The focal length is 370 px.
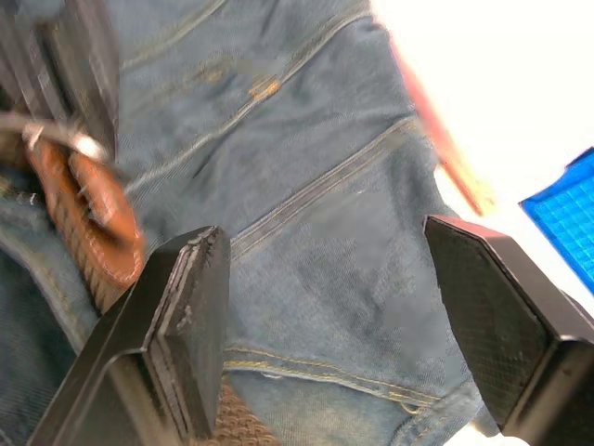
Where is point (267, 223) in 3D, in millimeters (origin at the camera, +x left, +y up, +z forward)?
(16, -2, 204)

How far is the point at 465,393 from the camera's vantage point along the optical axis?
0.209 metres

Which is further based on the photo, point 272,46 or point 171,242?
point 272,46

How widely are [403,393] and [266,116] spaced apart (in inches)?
6.98

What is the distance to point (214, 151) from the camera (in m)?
0.193

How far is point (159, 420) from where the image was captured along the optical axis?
0.203 ft

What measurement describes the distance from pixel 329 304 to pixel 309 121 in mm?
109

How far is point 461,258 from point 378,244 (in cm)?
14.3

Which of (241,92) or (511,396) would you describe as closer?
(511,396)

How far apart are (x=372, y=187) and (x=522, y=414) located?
6.72 inches

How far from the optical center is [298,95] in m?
0.218

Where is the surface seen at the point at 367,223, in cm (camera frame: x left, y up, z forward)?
(-4.3, -0.2, 22.3)

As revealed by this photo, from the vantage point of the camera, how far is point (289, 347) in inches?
7.80

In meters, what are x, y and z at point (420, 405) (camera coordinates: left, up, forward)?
(-0.071, -0.107, 0.207)

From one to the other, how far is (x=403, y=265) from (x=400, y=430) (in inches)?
3.70

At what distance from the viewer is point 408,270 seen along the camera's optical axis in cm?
22.4

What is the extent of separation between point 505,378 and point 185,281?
2.44 inches

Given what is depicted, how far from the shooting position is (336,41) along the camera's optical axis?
21.8cm

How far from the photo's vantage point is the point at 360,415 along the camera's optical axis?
0.201m

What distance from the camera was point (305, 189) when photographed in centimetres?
21.4

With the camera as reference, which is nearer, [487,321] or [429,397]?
[487,321]
